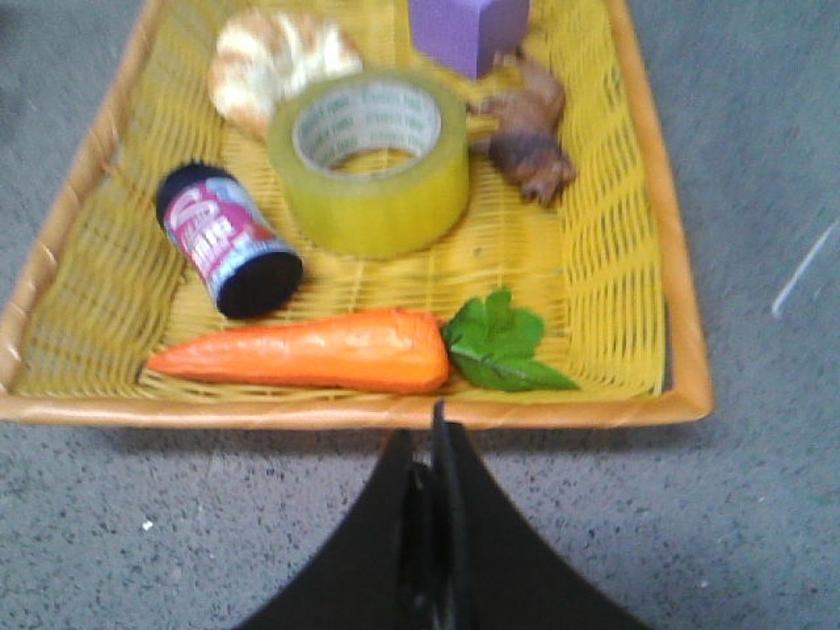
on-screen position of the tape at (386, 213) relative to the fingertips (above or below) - Above.
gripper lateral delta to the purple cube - 2.3cm to the right.
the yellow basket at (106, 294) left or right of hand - Left.
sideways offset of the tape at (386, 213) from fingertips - 2.0cm to the left.
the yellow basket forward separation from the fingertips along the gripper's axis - 19.4cm.
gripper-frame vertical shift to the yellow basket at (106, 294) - 3.6cm down.
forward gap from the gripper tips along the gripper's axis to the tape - 22.7cm.
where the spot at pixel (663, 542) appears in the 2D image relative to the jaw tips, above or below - Below.
